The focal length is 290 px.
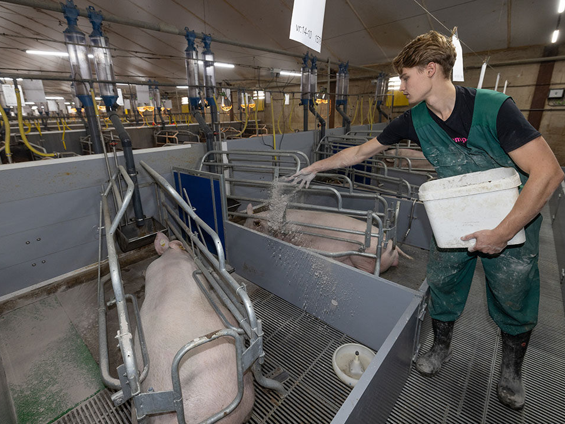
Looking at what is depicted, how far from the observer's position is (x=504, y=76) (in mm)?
7175

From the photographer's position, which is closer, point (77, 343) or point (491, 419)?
point (491, 419)

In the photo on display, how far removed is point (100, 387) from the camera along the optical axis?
6.35 feet

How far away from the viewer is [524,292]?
54.4 inches

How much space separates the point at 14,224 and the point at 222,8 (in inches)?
263

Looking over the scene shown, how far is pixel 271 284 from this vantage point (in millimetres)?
2722

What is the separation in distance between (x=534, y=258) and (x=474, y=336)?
3.27ft

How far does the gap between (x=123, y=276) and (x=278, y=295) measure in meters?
1.68

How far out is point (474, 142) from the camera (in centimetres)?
128

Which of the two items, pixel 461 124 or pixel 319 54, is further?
pixel 319 54

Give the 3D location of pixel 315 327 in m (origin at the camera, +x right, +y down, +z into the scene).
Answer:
(0.27, 0.93, 2.32)

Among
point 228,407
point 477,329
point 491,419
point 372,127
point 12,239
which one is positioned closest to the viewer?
point 228,407

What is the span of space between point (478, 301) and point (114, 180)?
349 centimetres

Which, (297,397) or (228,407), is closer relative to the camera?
(228,407)

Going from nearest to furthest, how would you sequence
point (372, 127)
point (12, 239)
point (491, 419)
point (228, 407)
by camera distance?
point (228, 407) < point (491, 419) < point (12, 239) < point (372, 127)

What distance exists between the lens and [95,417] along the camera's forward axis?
1745mm

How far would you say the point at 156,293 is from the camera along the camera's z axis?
77.2 inches

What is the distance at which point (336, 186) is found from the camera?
3744 millimetres

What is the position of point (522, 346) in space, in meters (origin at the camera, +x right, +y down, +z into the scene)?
(1.33, 0.74, 1.53)

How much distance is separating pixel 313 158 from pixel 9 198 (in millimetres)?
4771

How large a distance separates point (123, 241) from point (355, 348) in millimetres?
2574

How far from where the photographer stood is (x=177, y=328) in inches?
62.4

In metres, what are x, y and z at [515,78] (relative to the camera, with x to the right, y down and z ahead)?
(5.90, -3.38, 7.00)
